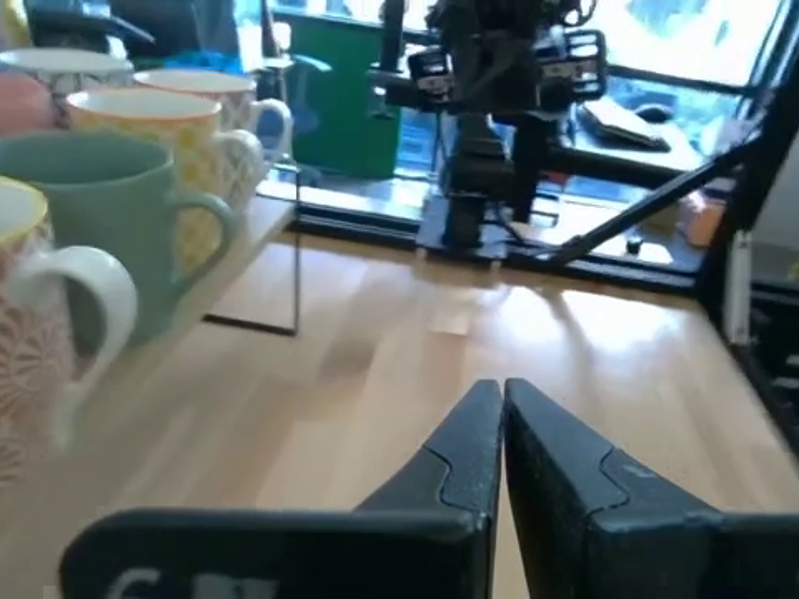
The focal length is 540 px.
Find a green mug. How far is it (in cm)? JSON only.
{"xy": [100, 158], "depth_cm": 29.8}
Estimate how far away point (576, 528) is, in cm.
6.2
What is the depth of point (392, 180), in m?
3.352
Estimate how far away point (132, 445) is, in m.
0.424
